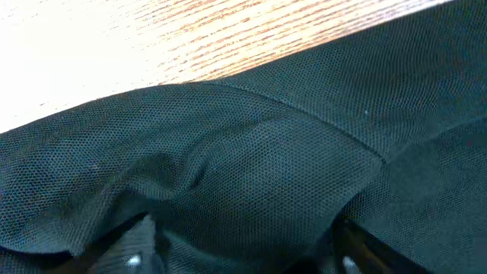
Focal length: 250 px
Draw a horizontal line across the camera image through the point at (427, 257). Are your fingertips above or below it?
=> above
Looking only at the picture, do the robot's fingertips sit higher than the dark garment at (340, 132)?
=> no
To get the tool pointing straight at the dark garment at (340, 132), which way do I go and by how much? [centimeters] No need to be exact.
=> right: 3, up: 4
